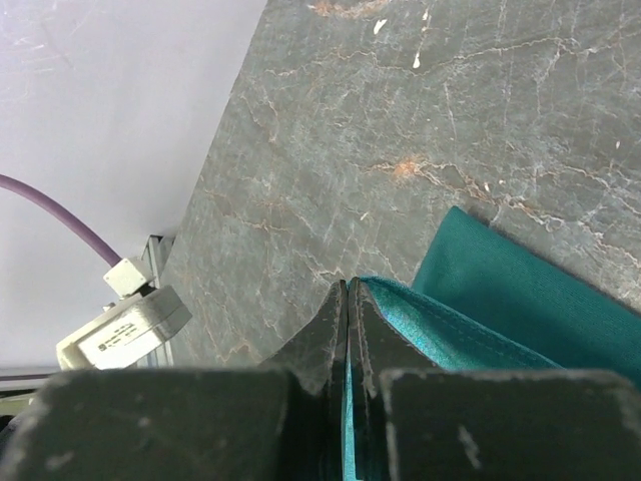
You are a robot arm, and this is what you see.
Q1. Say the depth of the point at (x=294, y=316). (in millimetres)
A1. 287 millimetres

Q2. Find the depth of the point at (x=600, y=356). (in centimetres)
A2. 13.0 centimetres

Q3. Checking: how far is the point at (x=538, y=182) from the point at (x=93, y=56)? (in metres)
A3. 0.451 metres

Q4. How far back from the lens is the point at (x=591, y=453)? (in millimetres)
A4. 29 millimetres

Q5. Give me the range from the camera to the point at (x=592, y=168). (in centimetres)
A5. 14.2 centimetres

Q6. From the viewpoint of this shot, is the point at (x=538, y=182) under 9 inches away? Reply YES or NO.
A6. YES

